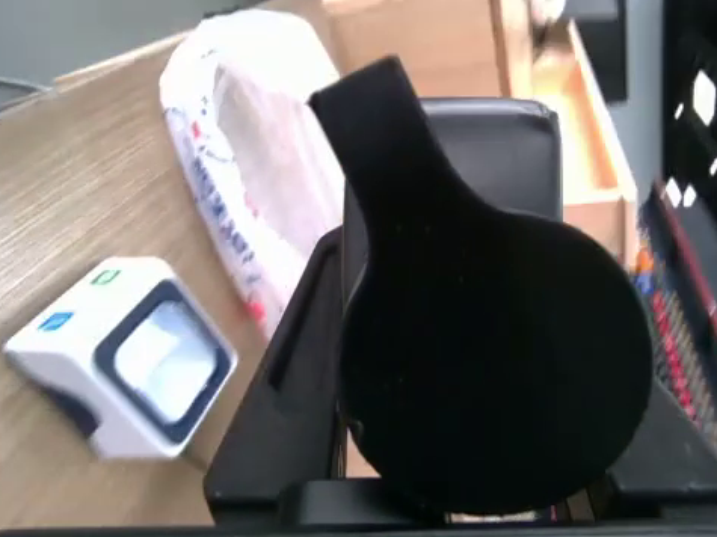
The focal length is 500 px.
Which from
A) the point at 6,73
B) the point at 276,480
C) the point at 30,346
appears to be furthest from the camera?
the point at 6,73

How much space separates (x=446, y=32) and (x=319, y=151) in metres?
0.346

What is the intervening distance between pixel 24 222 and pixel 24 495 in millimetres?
163

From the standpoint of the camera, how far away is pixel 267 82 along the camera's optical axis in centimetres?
50.7

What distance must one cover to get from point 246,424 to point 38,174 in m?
0.313

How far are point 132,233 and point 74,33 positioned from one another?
104.6 centimetres

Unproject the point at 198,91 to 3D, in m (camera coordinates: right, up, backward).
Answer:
(-0.132, 0.147, -0.413)

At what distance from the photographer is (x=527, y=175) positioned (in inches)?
3.11

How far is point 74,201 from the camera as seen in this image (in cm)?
34.0

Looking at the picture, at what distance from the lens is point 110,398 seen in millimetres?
306

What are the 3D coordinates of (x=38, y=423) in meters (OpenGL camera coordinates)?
(-0.195, -0.095, -0.310)

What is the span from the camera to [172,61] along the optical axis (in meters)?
0.430

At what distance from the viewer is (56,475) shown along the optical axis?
1.045ft

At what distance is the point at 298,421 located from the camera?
0.078m

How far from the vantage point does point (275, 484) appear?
0.069 metres

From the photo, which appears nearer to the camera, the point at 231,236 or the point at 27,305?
the point at 27,305

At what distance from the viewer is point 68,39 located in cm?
114.3

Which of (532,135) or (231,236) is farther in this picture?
(231,236)

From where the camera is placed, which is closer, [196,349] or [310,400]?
[310,400]

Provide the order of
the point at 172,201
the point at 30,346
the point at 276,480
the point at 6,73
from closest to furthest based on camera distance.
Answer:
the point at 276,480, the point at 30,346, the point at 172,201, the point at 6,73

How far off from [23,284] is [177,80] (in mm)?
213

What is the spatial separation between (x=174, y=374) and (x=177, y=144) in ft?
0.671

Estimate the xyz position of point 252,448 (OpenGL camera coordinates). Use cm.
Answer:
(-1.6, -2.7, -7.4)
